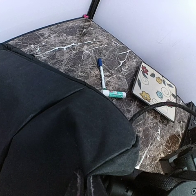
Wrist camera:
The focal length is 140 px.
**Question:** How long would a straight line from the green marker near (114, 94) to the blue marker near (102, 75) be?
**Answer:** 3.2 inches.

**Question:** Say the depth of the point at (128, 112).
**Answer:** 17.1 inches.

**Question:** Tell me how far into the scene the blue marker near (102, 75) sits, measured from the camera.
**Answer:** 18.2 inches.

